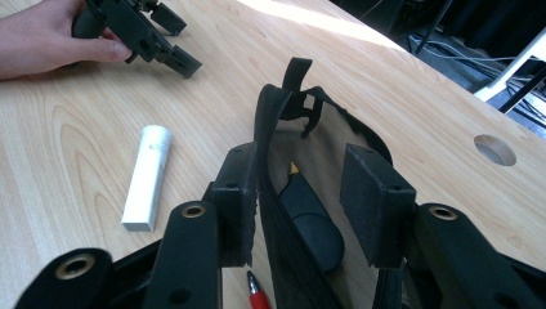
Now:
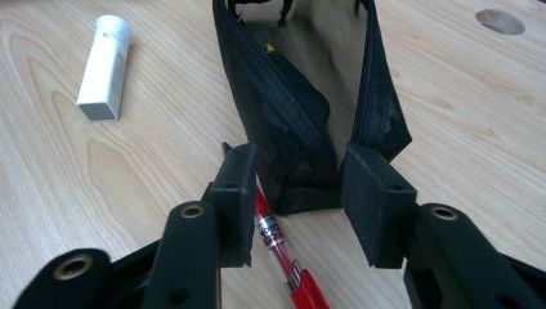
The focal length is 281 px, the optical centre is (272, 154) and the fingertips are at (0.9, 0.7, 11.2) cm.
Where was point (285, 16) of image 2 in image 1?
[309, 131]
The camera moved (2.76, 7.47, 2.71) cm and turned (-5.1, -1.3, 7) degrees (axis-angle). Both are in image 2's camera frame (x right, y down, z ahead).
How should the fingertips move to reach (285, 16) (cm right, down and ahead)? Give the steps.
Same point in image 1: (309, 131)
Lens distortion: small
Without the rotation = (309, 131) rotated by (5.1, 1.3, -7) degrees = (311, 101)
Shift in y = 101 - 16 = 85 px
Pixels from centre = 101 - 154 = -53 px
Depth = (focal length * move down - pixels from centre * move ahead) / shift = (281 * 7.47 - (-53) * 2.71) / 85 = (2099.07 - (-143.63)) / 85 = 2242.7 / 85 = 26.4 cm
Right of the camera = (x - centre x) * depth / focal length = (285 - 272) * 26.4 / 281 = 1.2 cm
Down from the camera = (y - centre y) * depth / focal length = (16 - 154) * 26.4 / 281 = -13.0 cm
Offset = (right, down, depth) - fingertips = (1.2, -13.0, 26.4) - (0.9, 0.7, 11.2) = (0.3, -13.7, 15.2) cm
Would closing now pinch that exact spot? no
